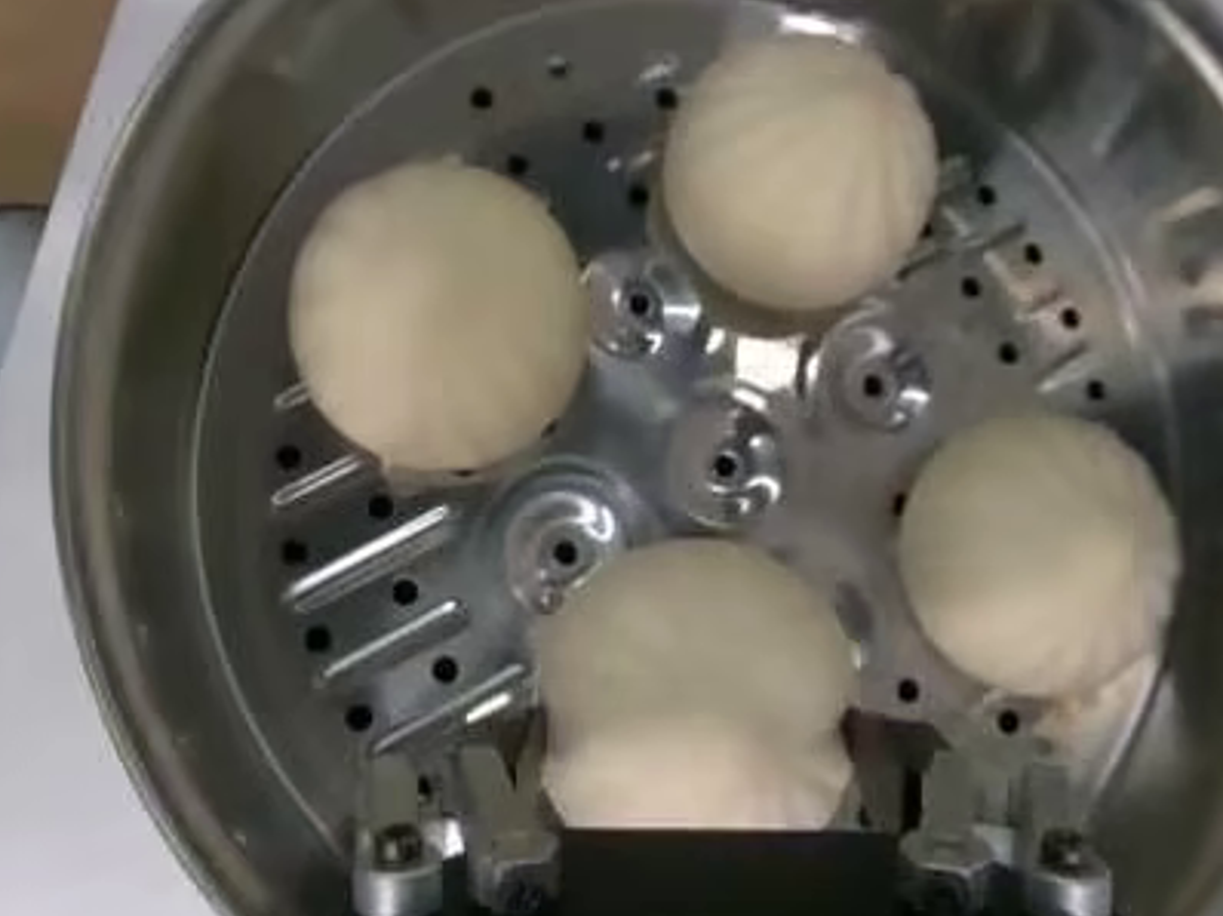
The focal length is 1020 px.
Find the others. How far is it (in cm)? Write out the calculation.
Position in the image: (440, 315)
Edge pixels: (380, 173), (495, 461)
Span in pixels = √((495 - 380)² + (461 - 173)²) = 310 px
Physical span ≈ 7.2 cm
Depth = focal length · physical span / span in pixels = 1020 · 7.2 / 310 = 23.7 cm
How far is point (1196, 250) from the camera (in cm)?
26.5
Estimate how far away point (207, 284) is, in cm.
24.2
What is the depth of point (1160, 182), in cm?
26.7
